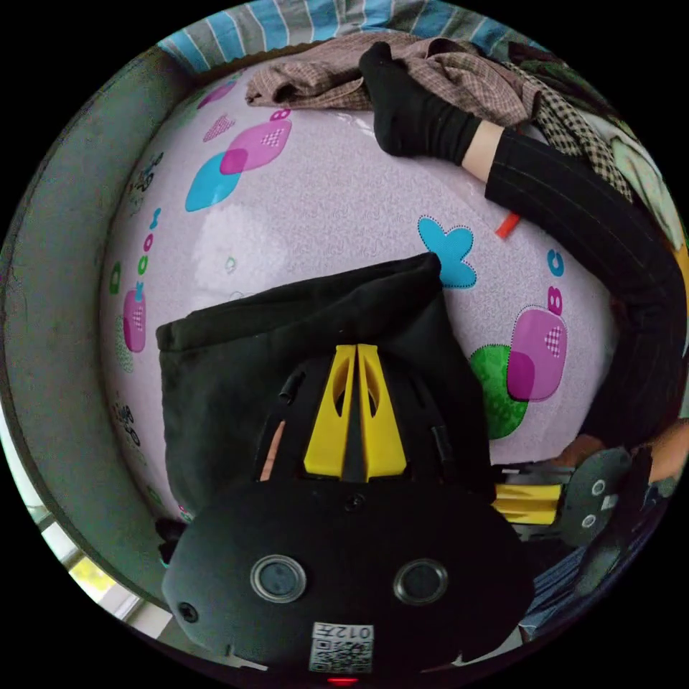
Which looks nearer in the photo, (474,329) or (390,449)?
(390,449)

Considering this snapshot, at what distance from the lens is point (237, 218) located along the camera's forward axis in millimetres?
233

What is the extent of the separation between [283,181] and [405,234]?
0.192 m

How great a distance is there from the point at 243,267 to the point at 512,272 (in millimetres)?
364

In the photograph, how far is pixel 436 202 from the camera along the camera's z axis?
0.666 feet

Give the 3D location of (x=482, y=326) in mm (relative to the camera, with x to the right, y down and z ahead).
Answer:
(169, -29, 217)

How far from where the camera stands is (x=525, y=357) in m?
0.214

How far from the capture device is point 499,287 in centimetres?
20.8

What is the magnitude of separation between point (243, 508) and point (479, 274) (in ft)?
0.958

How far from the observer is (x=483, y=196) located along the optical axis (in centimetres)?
19.0

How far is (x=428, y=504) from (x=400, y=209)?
278 millimetres

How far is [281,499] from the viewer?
4.7cm

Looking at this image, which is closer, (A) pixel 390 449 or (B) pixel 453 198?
(A) pixel 390 449

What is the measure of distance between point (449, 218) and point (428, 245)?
0.053m

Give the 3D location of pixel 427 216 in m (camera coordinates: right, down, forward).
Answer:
(0.101, -0.168, 0.208)

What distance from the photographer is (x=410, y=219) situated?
8.30 inches

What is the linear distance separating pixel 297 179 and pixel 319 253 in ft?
0.415

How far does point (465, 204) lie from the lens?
0.197 m

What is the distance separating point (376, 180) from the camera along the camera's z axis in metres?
0.207

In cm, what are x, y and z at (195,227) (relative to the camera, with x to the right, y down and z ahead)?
(-25.3, -20.6, 24.2)
